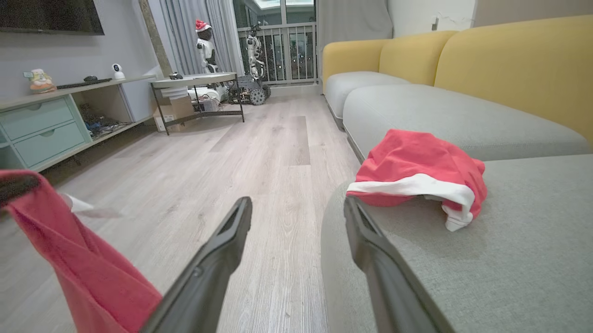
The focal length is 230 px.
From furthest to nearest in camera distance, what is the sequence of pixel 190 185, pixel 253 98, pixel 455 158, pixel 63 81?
pixel 253 98 > pixel 63 81 > pixel 190 185 > pixel 455 158

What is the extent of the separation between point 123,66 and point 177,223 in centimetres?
229.9

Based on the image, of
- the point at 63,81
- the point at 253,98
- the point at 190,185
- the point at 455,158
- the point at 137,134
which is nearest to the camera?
the point at 455,158

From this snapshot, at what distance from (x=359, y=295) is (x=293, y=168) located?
1.12 metres

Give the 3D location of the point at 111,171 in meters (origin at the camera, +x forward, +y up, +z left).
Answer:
(1.547, -0.036, 1.249)

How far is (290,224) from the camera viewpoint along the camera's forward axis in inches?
36.60

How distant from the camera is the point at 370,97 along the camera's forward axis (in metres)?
1.29

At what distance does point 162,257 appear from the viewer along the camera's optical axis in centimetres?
81.7

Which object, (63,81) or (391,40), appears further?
(391,40)

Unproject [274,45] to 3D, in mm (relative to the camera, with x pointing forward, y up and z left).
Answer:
(3848, 2023, 365)

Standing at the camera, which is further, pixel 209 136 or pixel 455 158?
pixel 209 136

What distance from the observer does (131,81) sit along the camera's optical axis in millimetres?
1982

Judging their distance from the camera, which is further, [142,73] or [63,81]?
[142,73]

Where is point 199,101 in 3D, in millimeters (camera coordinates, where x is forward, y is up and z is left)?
(2800, 789, 1164)

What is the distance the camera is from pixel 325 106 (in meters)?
2.87

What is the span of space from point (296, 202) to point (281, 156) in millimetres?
547

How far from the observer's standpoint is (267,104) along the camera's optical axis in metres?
3.29

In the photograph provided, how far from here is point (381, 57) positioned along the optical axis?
8.829 ft

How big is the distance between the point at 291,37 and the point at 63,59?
9.706 feet

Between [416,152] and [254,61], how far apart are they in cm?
334.2

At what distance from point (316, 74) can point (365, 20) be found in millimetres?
1074

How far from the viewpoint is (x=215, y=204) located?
1100 millimetres

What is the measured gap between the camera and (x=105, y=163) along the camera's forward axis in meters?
1.70
